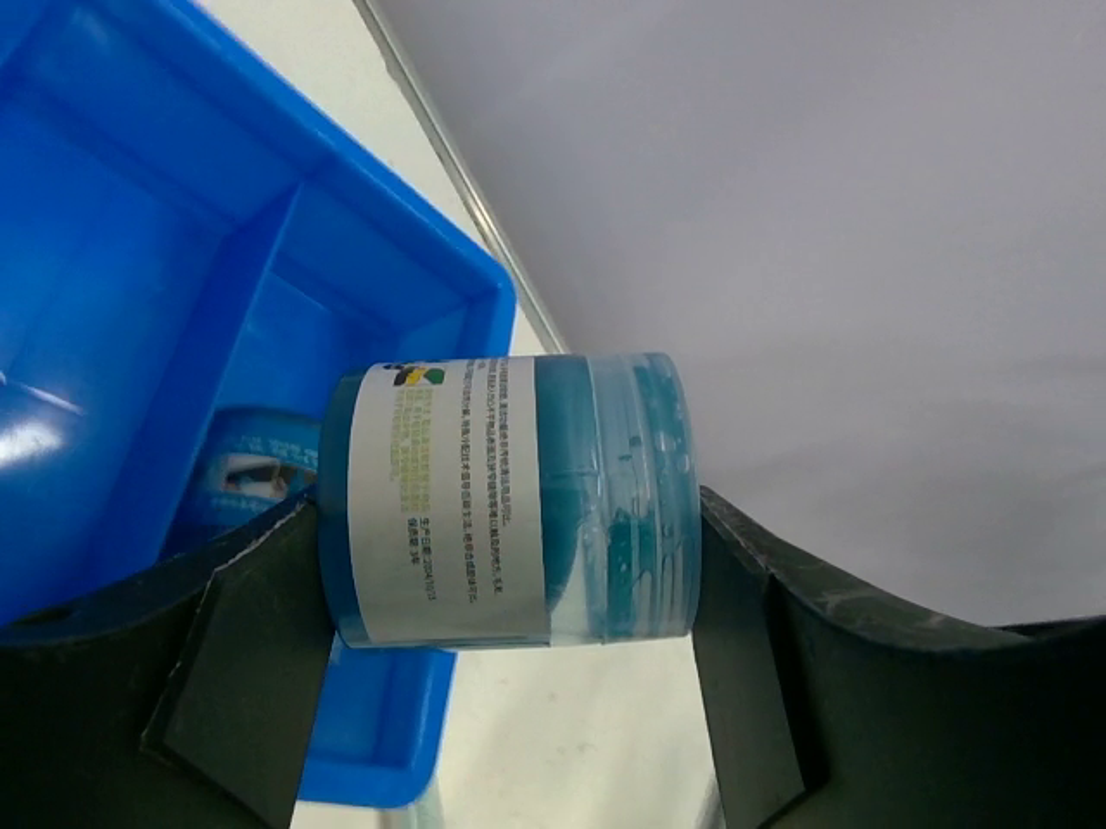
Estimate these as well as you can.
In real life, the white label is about 5 centimeters long.
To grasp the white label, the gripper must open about 3 centimeters.
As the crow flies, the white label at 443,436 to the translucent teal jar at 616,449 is 3 centimeters.
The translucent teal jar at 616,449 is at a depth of 12 centimeters.
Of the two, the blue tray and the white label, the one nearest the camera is the white label.
